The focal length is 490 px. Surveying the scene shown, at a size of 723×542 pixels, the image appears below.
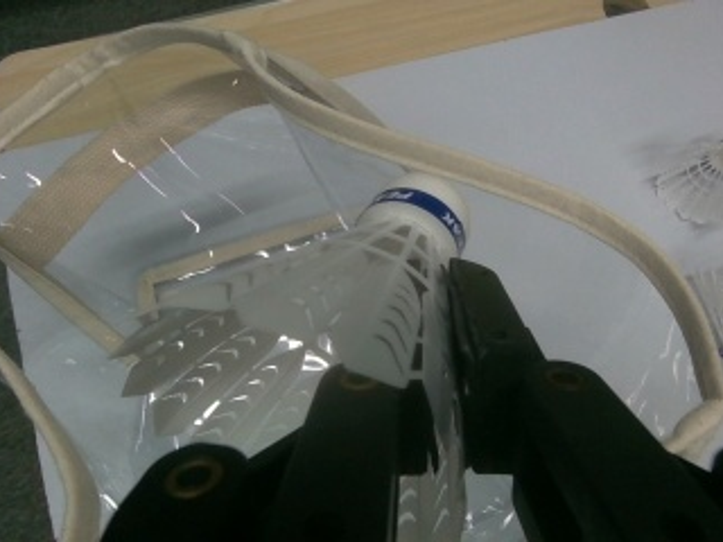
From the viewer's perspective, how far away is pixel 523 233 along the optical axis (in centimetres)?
35.8

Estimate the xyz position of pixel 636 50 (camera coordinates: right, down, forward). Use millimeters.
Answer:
(242, -194, 416)

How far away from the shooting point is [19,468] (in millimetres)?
940

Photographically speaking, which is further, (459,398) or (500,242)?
(500,242)

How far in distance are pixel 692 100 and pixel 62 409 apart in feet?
1.747

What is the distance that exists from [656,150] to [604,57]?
9.4cm

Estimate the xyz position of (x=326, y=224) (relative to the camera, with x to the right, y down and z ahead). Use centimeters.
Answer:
(-2.4, -3.2, 34.5)

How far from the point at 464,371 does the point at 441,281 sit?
0.035 m

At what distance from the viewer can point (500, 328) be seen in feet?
0.264

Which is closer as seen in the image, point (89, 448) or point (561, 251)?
point (89, 448)

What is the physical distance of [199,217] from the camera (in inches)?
13.55

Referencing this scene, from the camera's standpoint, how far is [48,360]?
12.41 inches

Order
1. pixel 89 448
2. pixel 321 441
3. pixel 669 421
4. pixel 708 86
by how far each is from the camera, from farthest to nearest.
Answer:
pixel 708 86
pixel 669 421
pixel 89 448
pixel 321 441

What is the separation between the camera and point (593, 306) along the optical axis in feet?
1.134

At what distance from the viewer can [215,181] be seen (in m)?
0.353

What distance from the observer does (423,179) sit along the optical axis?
0.161 m

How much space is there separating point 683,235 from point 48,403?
0.459 metres

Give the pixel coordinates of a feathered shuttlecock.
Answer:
(380, 283)
